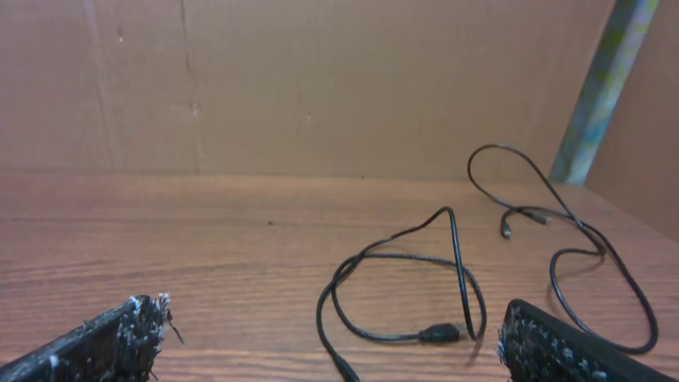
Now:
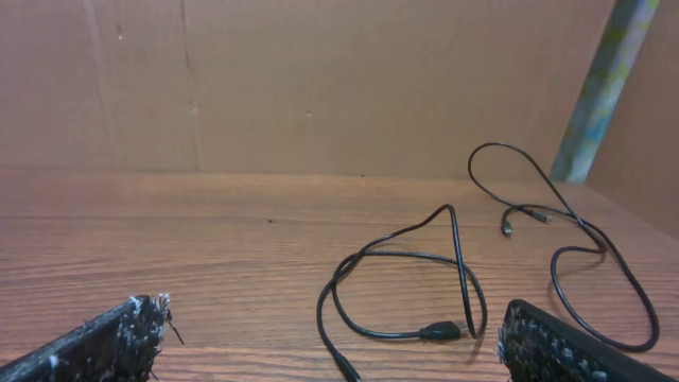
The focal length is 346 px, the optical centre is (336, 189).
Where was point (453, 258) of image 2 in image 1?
[452, 260]
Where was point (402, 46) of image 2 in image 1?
[402, 48]
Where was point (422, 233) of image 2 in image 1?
[422, 236]
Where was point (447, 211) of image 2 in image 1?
[446, 213]
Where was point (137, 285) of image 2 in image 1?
[137, 288]
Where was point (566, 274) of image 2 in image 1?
[565, 276]
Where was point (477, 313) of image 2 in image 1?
[477, 315]
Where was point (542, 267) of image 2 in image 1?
[541, 270]
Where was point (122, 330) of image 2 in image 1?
on the gripper
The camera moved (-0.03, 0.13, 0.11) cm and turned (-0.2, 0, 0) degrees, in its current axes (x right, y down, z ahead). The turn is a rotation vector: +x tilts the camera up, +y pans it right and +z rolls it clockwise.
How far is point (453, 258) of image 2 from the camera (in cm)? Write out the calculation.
In image 1: (452, 260)
Lens distortion: small
Corrected for the turn = (452, 260) rotated by (0.2, 0, 0) degrees = (452, 259)
Shift in x = 452 - 453 = -1 px, too small to triangulate
Depth by eye ≈ 42.2 cm
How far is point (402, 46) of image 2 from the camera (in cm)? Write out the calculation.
In image 1: (402, 48)
Lens distortion: small
Corrected for the turn = (402, 48) rotated by (0.2, 0, 0) degrees = (402, 47)
Shift in y = 47 - 46 = 1 px, too small to triangulate
Depth by eye ≈ 55.0 cm
